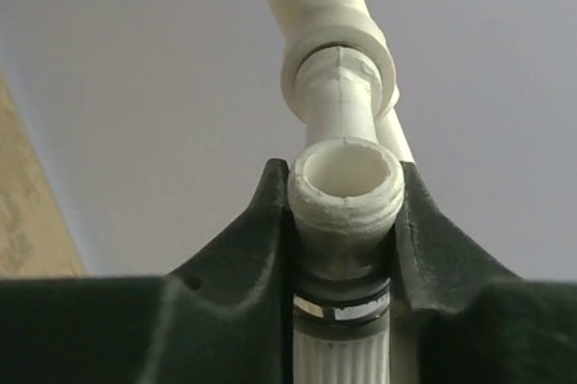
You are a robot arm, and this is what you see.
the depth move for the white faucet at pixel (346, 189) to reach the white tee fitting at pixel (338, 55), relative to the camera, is farther
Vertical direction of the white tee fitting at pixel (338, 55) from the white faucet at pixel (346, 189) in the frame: up
